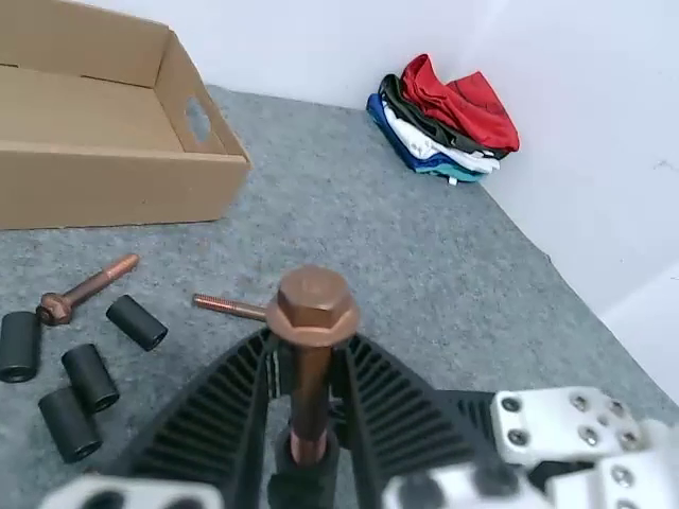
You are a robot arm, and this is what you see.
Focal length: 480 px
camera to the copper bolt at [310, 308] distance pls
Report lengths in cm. 11.5
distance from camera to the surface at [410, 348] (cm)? 41.6
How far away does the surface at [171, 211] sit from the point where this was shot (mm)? 356
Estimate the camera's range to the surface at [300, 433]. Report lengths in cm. 14.4
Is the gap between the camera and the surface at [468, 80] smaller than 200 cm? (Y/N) Y.
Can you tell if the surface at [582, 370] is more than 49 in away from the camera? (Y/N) N.
